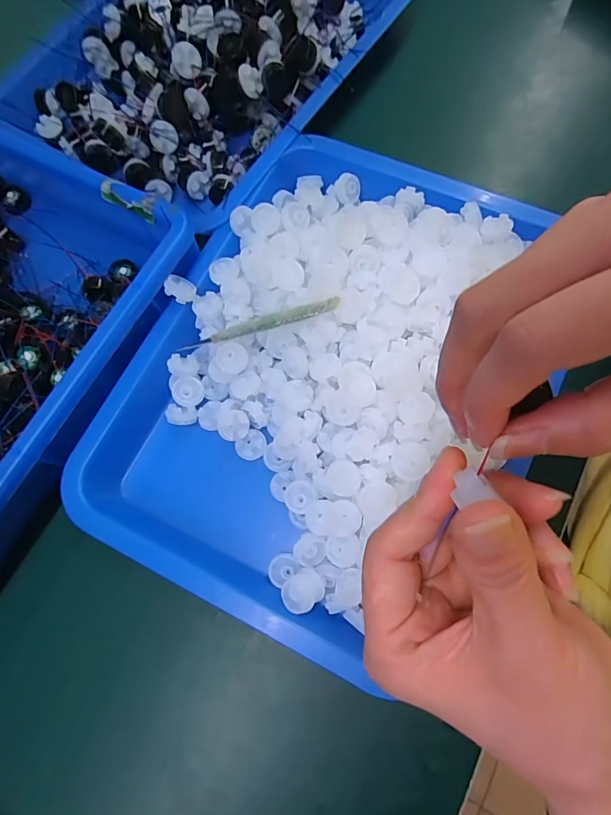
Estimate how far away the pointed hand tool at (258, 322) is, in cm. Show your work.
Opposite edges: (181, 347), (338, 304)
Actual span parallel to the image plane ≈ 10.6 cm
Span in pixels = √((338 − 181)² + (347 − 304)²) = 163 px
Focal length ≈ 420 px
Distance = focal length × actual span / span in pixels = 420 × 10.6 / 163 = 27.3 cm
